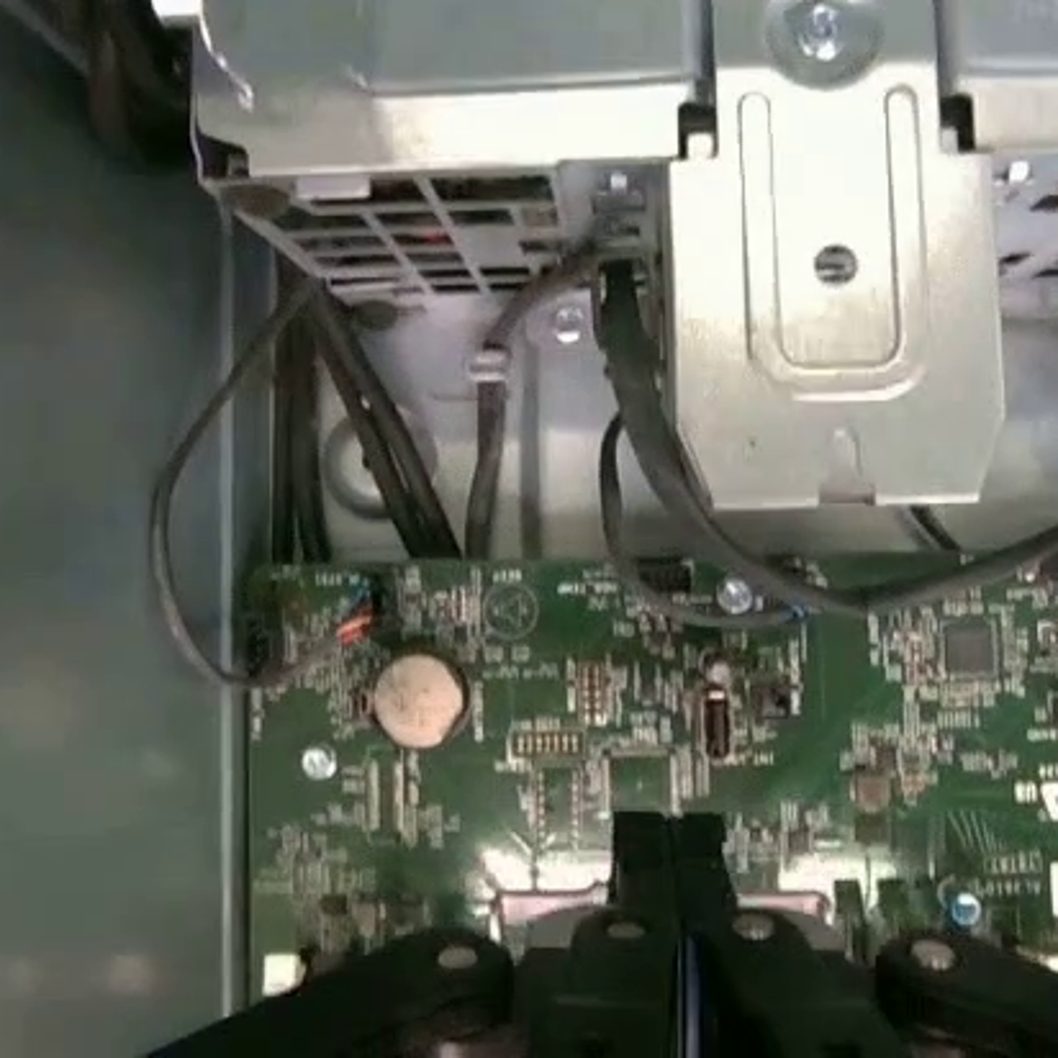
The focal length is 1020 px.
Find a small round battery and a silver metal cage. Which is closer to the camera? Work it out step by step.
Small round battery: pixel (422, 702), depth: about 22.3 cm
Silver metal cage: pixel (830, 211), depth: about 15.1 cm
Comparison: 15.1 < 22.3
Answer: silver metal cage
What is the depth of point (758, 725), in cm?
22.6
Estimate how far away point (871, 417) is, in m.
0.149
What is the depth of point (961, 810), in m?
0.224
